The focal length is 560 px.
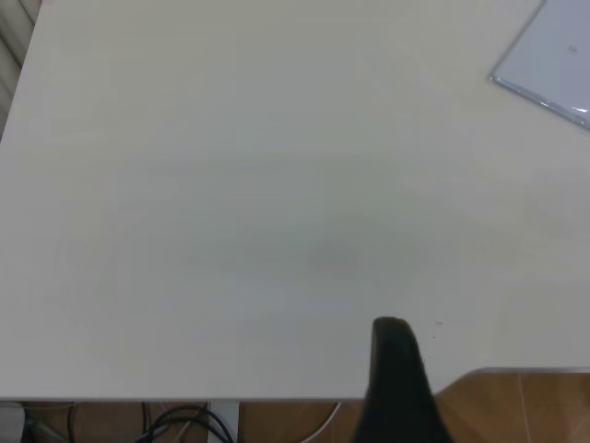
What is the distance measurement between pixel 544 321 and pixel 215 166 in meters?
0.320

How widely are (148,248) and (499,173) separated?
12.88 inches

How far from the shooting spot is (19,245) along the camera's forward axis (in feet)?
1.670

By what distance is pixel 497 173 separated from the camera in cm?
52.7

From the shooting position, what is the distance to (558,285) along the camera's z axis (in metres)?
0.479

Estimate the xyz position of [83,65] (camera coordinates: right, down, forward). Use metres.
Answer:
(-0.228, -0.171, 0.596)

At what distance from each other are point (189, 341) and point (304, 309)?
0.324 feet

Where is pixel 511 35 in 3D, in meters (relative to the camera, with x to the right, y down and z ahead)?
(0.219, -0.202, 0.597)

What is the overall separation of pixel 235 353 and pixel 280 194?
15.2 cm

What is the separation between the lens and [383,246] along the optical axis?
49.9 centimetres

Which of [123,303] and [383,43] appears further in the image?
[383,43]

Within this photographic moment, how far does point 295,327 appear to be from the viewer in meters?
0.470

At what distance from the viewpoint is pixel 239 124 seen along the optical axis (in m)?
0.559

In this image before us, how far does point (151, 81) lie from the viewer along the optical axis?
1.918 ft

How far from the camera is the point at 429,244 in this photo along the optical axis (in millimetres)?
499

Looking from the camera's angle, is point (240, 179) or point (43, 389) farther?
point (240, 179)

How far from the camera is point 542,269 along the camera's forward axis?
1.594 ft

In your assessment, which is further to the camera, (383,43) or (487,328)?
(383,43)

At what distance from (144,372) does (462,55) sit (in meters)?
0.435

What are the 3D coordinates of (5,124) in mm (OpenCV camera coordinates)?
(-299, -105, 576)

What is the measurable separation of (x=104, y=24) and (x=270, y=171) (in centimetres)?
26.2
